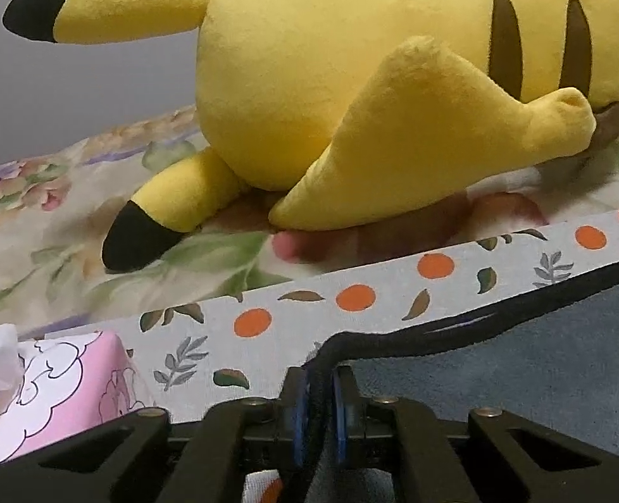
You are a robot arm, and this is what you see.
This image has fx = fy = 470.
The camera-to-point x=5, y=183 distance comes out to 55 cm.
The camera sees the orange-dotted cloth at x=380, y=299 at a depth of 25 cm.
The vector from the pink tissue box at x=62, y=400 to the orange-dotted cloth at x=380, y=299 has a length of 16 cm.
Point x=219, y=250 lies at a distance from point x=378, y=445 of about 27 cm.
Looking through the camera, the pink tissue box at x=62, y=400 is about 15 cm away.
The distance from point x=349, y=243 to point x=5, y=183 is 51 cm.
